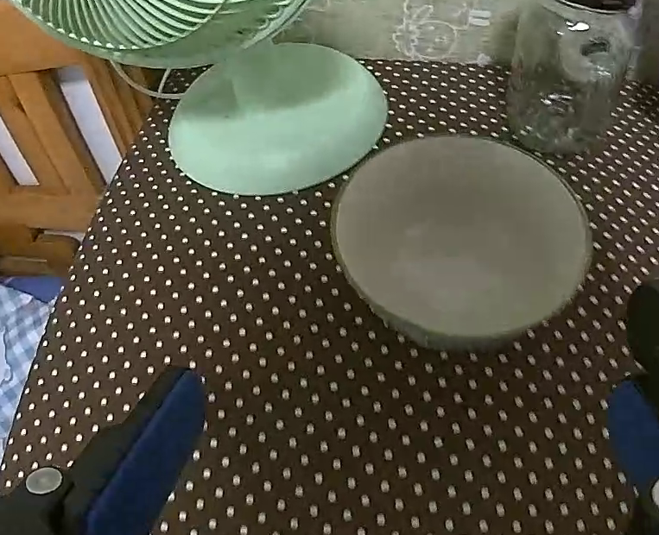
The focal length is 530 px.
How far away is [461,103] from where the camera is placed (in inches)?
15.82

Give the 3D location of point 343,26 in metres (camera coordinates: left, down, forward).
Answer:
(-0.008, -0.211, 0.432)

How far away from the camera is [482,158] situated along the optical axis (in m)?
0.277

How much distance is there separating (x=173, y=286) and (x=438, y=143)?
0.182 m

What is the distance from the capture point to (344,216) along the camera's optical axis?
0.845ft

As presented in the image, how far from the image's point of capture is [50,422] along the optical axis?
0.274m

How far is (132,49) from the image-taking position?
0.246 m

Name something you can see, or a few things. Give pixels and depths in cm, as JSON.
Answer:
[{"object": "grey-green bowl", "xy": [460, 261], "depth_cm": 28.4}]

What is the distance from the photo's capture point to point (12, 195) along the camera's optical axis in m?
0.657

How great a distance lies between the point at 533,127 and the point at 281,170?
0.178 metres

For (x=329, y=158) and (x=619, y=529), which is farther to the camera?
(x=329, y=158)

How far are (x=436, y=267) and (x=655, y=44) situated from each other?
321 millimetres

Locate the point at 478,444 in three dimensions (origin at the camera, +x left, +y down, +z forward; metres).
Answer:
(-0.073, 0.091, 0.249)

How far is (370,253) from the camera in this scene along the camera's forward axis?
26.2 centimetres

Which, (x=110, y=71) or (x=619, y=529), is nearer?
(x=619, y=529)

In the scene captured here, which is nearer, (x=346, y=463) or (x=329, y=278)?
(x=346, y=463)

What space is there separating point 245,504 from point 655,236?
302 mm

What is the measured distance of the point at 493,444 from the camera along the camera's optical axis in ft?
0.814
